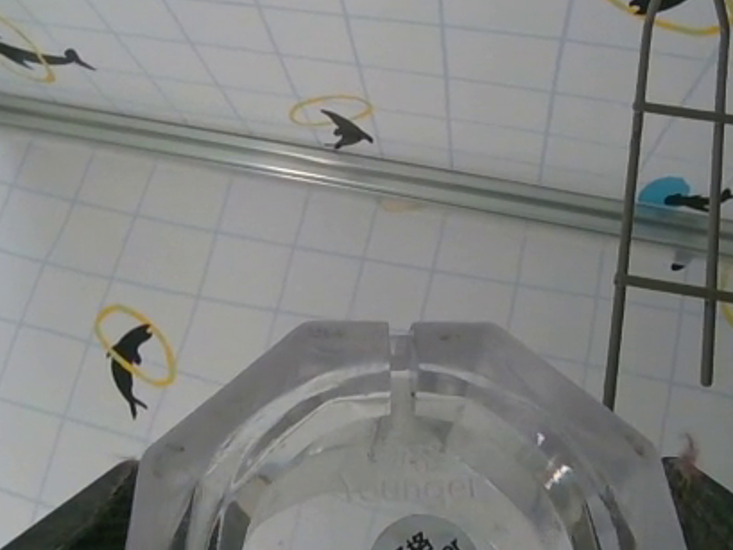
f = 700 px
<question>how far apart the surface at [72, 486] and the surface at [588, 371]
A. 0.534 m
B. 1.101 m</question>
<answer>A. 0.534 m</answer>
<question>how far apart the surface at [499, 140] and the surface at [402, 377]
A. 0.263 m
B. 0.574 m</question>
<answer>B. 0.574 m</answer>
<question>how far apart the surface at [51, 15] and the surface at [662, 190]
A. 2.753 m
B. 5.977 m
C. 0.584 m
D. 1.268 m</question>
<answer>C. 0.584 m</answer>
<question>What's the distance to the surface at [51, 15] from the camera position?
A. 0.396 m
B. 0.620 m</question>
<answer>B. 0.620 m</answer>
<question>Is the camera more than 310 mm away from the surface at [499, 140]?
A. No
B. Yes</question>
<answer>B. Yes</answer>
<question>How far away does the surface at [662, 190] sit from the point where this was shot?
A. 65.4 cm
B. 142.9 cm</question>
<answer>A. 65.4 cm</answer>
